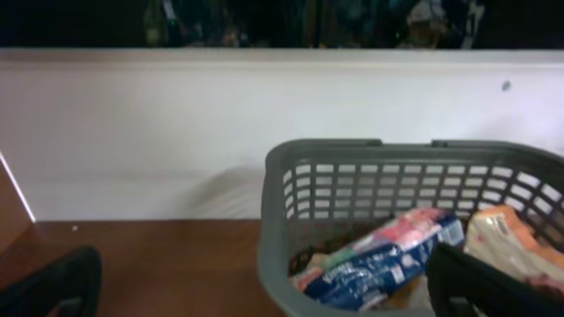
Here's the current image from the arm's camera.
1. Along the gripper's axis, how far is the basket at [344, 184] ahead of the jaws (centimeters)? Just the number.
34.1
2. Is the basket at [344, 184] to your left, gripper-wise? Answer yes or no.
no
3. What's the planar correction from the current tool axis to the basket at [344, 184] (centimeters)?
right by 10.3, down by 17.7
